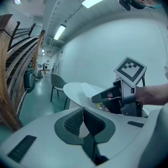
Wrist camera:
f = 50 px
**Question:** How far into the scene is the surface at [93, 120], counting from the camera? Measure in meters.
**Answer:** Maybe 0.07m.

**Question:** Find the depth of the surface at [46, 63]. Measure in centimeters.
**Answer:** Its depth is about 322cm.

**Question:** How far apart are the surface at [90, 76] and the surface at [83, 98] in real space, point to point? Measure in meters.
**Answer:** 0.73m or so.

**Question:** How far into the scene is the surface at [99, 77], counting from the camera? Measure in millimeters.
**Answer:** Estimated at 847mm.

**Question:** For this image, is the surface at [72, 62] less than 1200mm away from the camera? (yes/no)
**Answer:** No.

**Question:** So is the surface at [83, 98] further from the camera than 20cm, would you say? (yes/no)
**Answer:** Yes.

